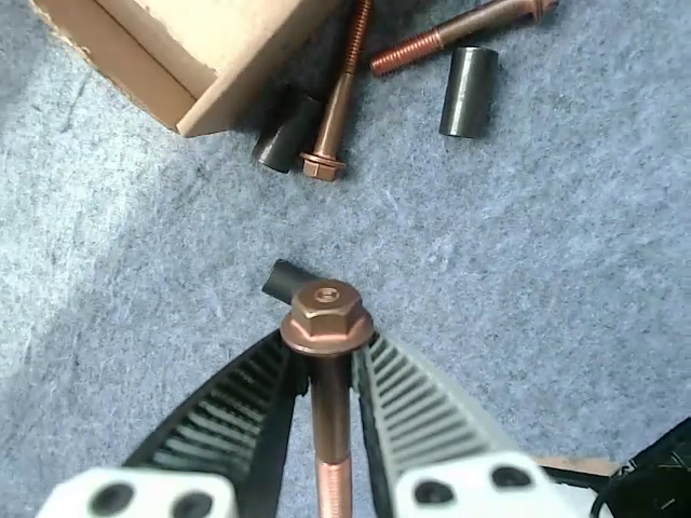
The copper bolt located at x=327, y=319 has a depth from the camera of 5 inches.
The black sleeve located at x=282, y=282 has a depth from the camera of 9 inches.
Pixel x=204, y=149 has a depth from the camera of 9 inches.
